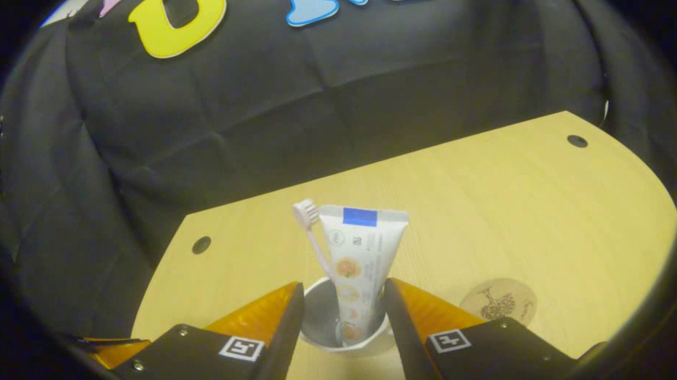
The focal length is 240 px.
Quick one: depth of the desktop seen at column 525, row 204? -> 28.3 cm
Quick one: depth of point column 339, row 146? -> 58.8 cm
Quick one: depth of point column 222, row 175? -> 69.0 cm
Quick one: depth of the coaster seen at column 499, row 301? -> 18.9 cm
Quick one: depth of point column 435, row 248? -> 28.5 cm
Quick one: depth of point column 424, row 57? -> 42.1 cm
